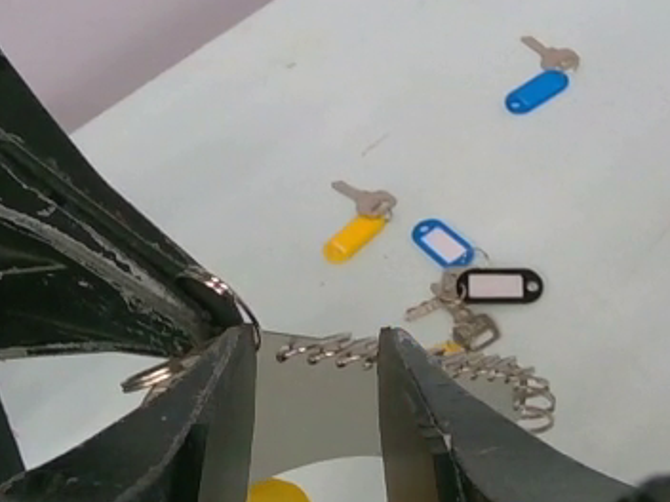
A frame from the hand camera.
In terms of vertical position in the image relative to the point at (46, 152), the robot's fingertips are further down.
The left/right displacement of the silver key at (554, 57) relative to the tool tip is 0.169 meters right.
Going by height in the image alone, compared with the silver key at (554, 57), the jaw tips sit lower.
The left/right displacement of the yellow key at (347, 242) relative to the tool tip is 0.019 meters right.
